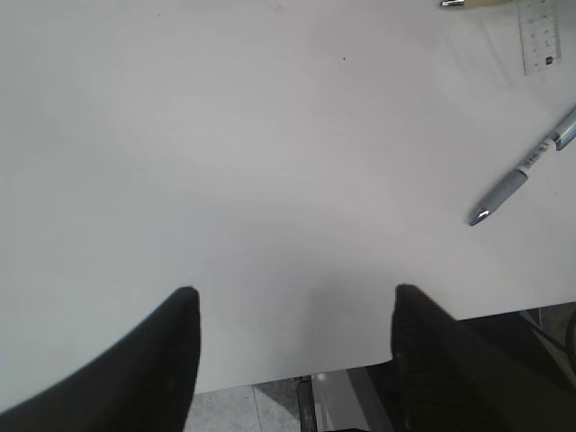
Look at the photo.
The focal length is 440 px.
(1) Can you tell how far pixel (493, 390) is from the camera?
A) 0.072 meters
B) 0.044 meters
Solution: A) 0.072 meters
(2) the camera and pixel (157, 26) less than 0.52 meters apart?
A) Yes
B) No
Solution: A) Yes
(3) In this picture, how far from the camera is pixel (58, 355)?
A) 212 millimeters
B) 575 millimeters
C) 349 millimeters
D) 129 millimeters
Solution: C) 349 millimeters
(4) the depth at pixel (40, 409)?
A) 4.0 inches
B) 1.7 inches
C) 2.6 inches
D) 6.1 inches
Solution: C) 2.6 inches
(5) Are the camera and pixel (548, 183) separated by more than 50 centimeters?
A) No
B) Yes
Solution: A) No
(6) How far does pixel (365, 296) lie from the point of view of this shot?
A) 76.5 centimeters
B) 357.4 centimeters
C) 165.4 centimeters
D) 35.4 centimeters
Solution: D) 35.4 centimeters
